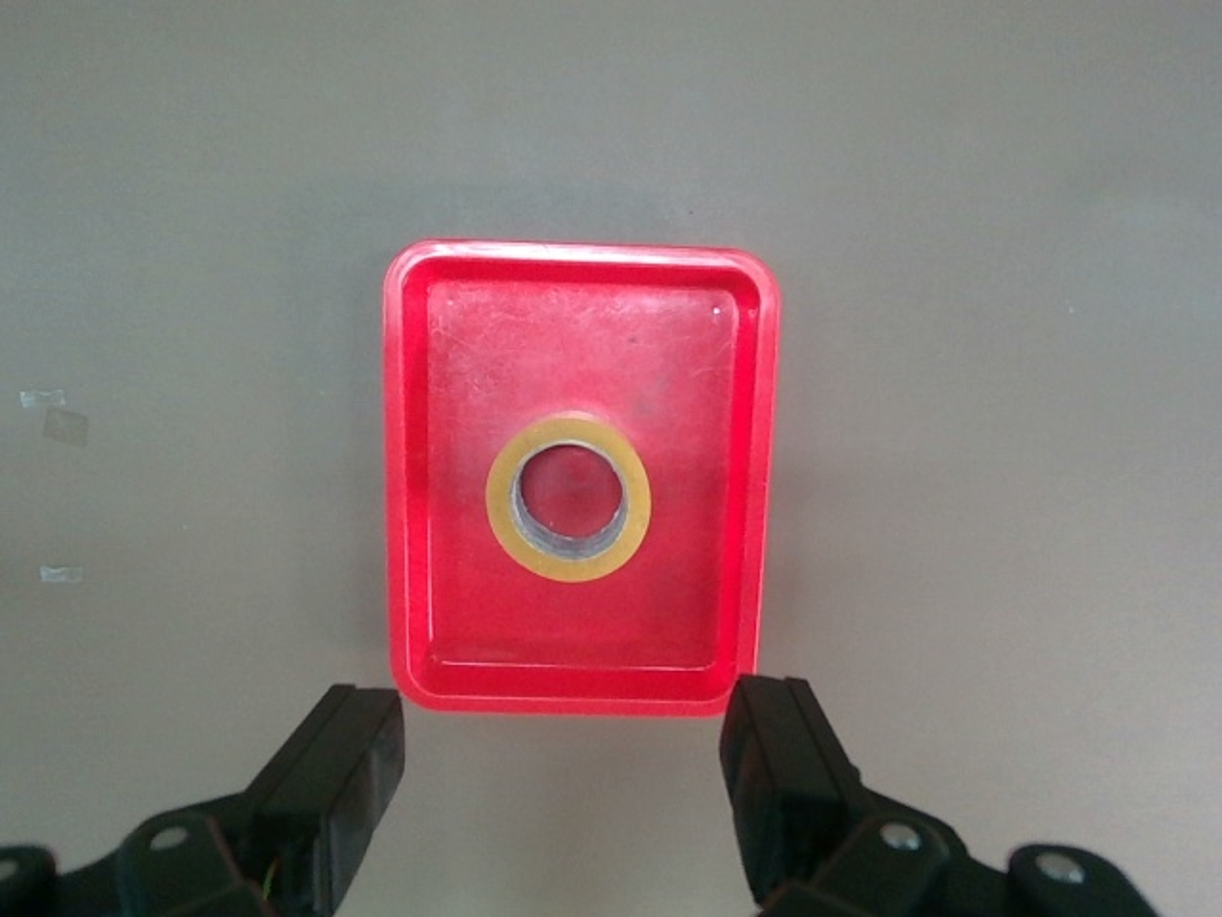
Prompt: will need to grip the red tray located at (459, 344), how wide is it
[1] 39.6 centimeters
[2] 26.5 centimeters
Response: [2]

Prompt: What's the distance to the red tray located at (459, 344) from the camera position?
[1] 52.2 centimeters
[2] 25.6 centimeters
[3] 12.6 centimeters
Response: [1]

